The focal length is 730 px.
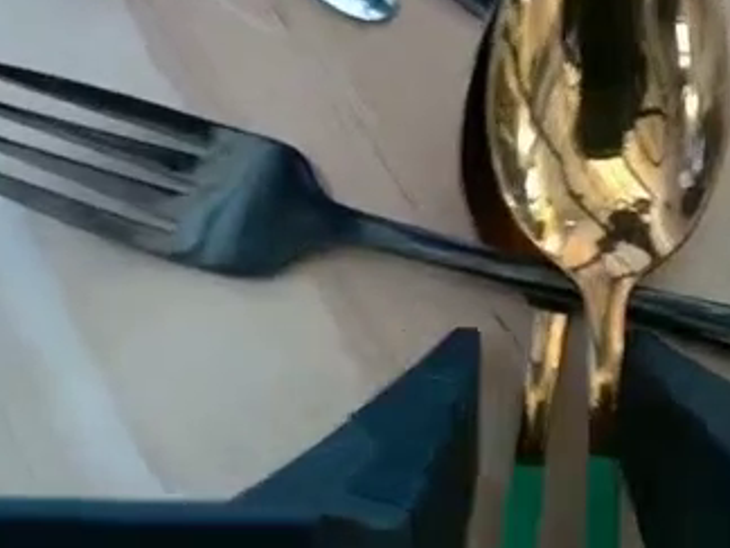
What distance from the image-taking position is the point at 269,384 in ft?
0.40

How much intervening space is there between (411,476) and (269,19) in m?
0.10

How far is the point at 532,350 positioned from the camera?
100 mm

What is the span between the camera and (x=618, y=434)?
0.09 m

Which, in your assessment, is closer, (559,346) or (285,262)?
(559,346)

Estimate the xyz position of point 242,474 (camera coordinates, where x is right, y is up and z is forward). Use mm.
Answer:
(-18, -31, 119)

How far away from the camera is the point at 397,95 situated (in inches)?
4.93

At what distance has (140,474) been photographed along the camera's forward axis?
0.409ft

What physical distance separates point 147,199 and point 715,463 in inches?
3.99

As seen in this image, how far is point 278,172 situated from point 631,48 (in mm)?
61

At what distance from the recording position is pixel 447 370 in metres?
0.09

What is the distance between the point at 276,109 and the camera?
0.431 ft

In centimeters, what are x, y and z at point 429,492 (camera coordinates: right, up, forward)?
(0.6, -1.8, 6.2)

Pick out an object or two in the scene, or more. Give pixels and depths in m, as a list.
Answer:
- dark fork [210,199]: 0.128 m

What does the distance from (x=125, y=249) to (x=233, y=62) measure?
3.8 cm

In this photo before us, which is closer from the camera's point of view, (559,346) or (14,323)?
(559,346)

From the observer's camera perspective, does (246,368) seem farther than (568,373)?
Yes

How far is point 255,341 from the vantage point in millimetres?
123
